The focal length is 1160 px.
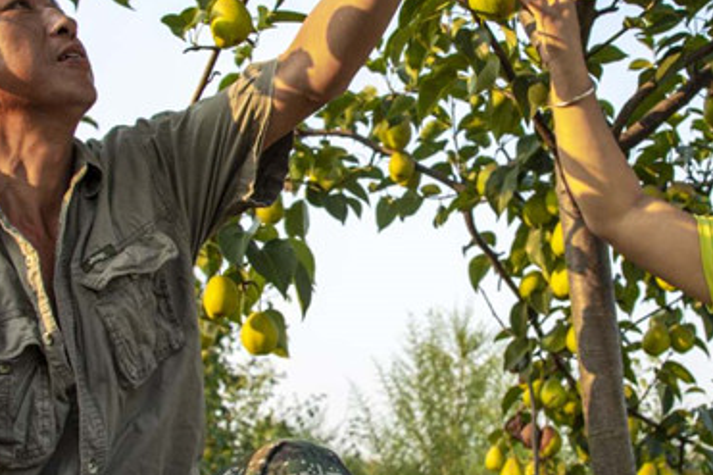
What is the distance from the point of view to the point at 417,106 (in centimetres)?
224

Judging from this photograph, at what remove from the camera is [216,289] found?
89.9 inches

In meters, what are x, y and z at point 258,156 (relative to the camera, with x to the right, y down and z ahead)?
(-0.15, -0.12, 1.79)

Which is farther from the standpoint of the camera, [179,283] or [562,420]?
[562,420]

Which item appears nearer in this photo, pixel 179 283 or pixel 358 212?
pixel 179 283

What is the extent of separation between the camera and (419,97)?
2196mm

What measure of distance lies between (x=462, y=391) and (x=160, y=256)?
109 inches

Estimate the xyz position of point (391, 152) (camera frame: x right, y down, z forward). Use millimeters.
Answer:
(79, -190, 2590)

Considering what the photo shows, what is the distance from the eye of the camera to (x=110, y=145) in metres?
1.88

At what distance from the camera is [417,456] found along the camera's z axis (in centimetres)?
438

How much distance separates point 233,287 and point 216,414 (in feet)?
10.2

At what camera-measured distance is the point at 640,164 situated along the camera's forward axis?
8.13 feet

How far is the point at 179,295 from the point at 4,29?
18.6 inches

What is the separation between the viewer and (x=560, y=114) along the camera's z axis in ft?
6.47

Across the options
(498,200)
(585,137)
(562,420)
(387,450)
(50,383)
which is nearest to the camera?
(50,383)

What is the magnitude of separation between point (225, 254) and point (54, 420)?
1.69 feet

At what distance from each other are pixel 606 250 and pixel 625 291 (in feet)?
1.81

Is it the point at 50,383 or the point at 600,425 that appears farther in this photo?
the point at 600,425

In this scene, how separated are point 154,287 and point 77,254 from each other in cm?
13

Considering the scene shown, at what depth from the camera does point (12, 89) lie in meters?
1.71

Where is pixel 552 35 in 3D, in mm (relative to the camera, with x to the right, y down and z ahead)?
(332, -342, 1938)

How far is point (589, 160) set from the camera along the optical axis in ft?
6.48

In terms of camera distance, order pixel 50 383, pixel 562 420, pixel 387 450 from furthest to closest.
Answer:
pixel 387 450 > pixel 562 420 > pixel 50 383
